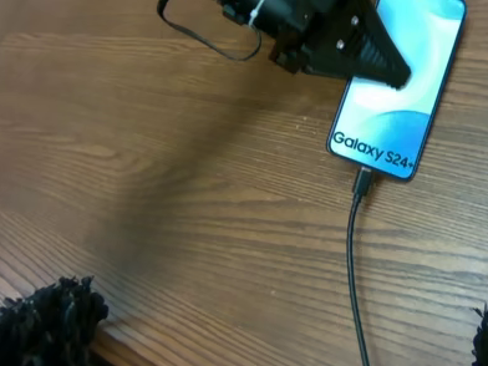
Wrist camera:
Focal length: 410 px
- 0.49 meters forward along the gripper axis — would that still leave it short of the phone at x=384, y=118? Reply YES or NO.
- NO
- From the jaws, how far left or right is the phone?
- Approximately 0.071 meters to the right.
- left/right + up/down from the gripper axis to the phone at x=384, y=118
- Go 0.071 meters to the right and 0.037 meters down.
